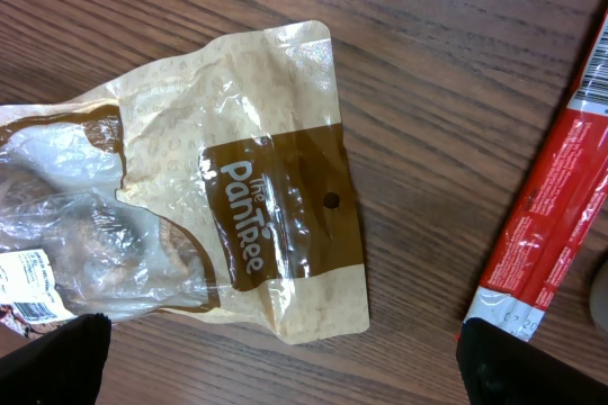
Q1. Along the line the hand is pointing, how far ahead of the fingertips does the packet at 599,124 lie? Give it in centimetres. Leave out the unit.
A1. 6.5

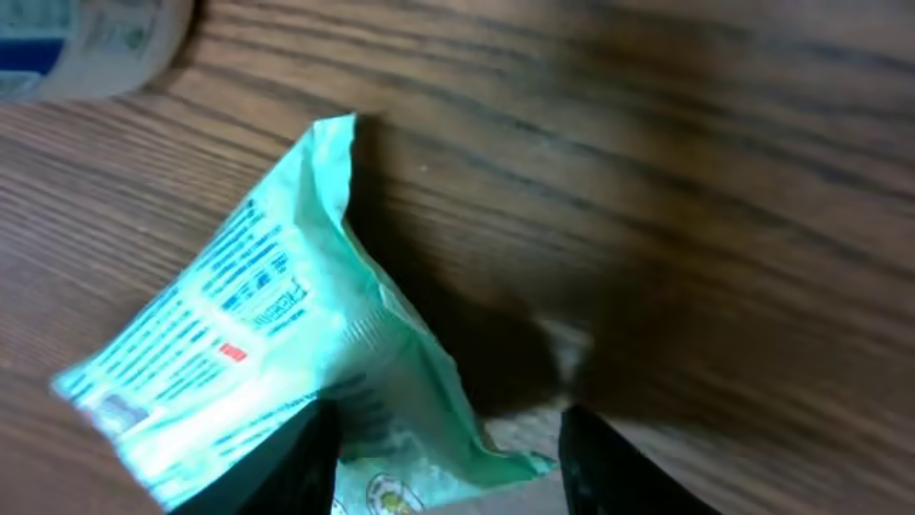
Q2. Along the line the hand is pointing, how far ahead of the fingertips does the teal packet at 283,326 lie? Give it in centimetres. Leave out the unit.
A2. 0.7

